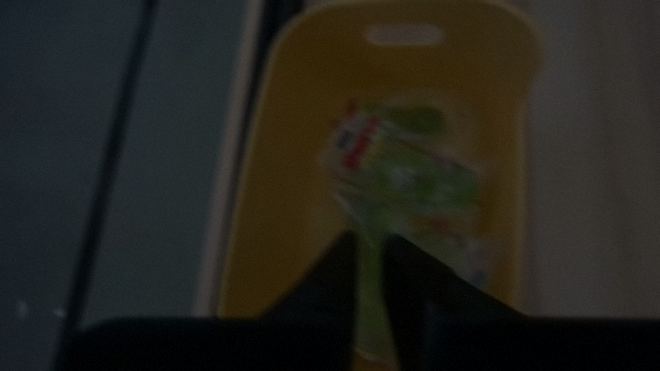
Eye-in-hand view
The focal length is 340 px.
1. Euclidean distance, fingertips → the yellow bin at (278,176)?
Roughly 5.6 cm.
